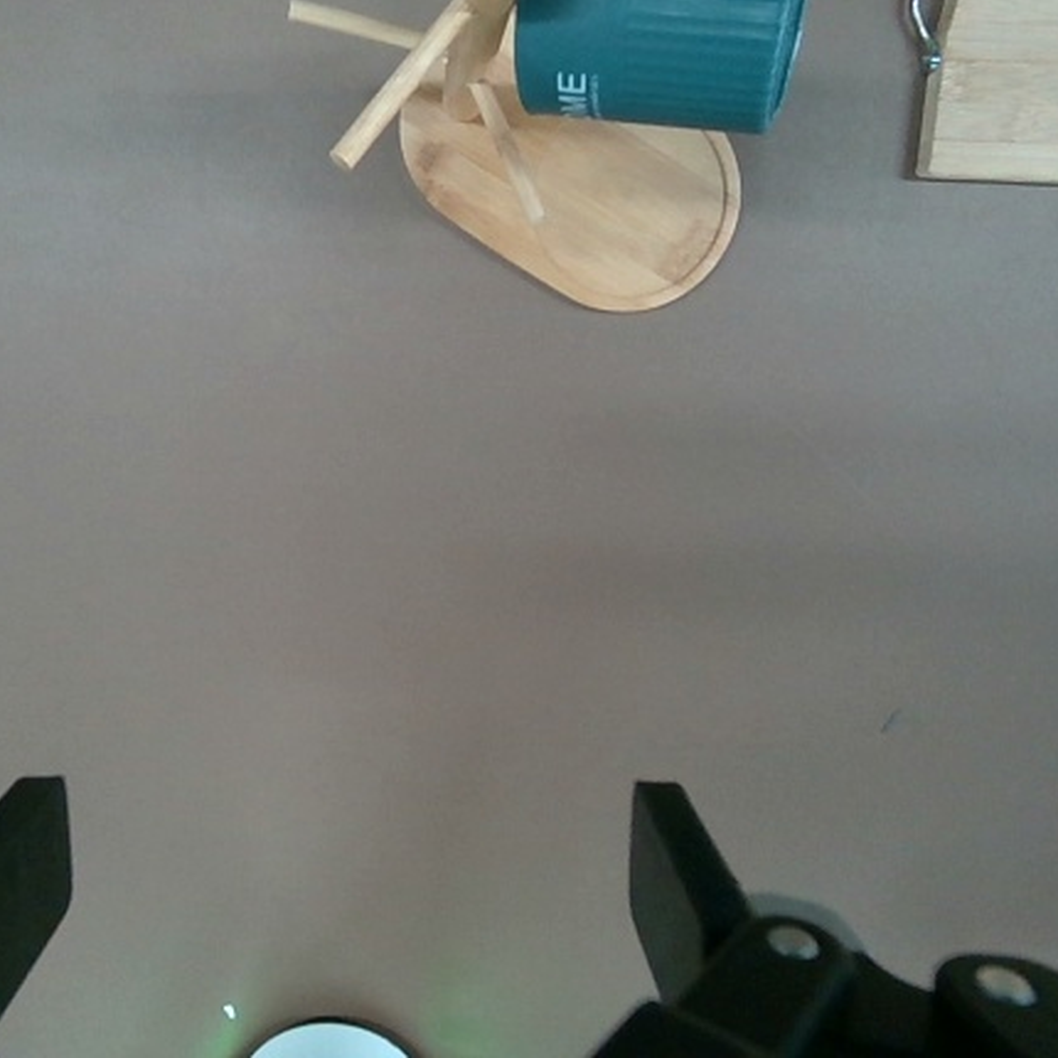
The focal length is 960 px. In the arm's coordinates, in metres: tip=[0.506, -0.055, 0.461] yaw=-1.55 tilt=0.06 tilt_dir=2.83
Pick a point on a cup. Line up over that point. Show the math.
Cup: at (660, 13)
Going straight down, the gripper lands at: (408, 468)
Error right in the picture ≈ 0.098 m
Error up in the picture ≈ 0.197 m
Picture right, in the arm's axes = (cos(yaw), sin(yaw)) = (cos(-1.55), sin(-1.55)) = (0.021, -1.000)
Picture up, in the arm's axes = (-sin(yaw), cos(yaw)) = (1.000, 0.021)
Move = error right · picture right + error up · picture up = 0.098 · (0.021, -1.000) + 0.197 · (1.000, 0.021) = (0.199, -0.094) m
New position = tip + move = (0.506, -0.055) + (0.199, -0.094) = (0.705, -0.149) m
Length of the move = √(0.199² + (-0.094)²) = 0.220 m
Lined up to begin with (within 0.02 m)? 0.220 ≥ 0.02, so no
